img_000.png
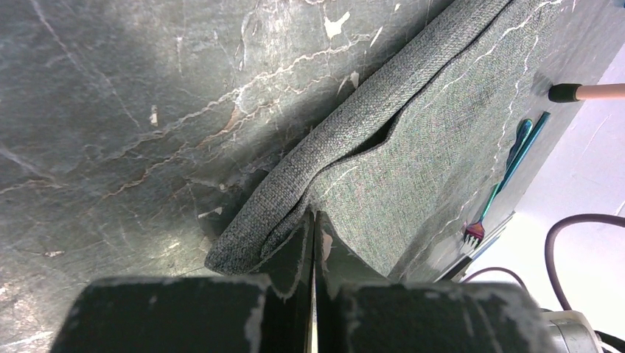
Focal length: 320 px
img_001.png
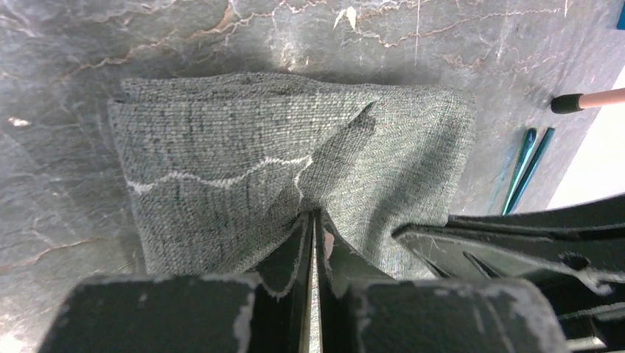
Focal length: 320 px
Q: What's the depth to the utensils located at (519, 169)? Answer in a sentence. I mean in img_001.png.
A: I'd estimate 34.0 cm.
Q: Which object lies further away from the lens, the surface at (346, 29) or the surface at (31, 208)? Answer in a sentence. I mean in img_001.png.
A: It's the surface at (346, 29).
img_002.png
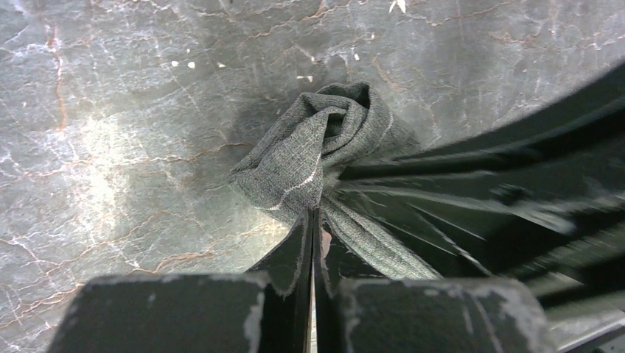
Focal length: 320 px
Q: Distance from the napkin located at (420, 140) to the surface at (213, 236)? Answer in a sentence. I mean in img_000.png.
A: I'd say 12.8 cm.
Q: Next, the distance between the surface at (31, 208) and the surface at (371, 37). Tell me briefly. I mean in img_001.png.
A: Best guess: 13.3 cm.
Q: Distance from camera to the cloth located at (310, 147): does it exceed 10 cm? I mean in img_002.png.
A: yes
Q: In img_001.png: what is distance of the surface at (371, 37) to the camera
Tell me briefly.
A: Roughly 13.7 cm.
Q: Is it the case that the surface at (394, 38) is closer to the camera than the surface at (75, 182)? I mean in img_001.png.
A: no
